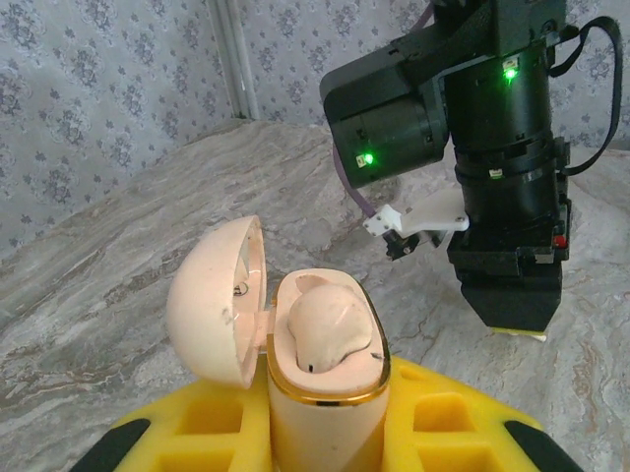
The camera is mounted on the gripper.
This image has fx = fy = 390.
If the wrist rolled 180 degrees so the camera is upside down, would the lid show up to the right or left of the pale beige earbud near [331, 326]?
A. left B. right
B.
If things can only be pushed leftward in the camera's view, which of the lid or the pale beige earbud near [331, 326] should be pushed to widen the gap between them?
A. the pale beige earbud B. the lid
B.
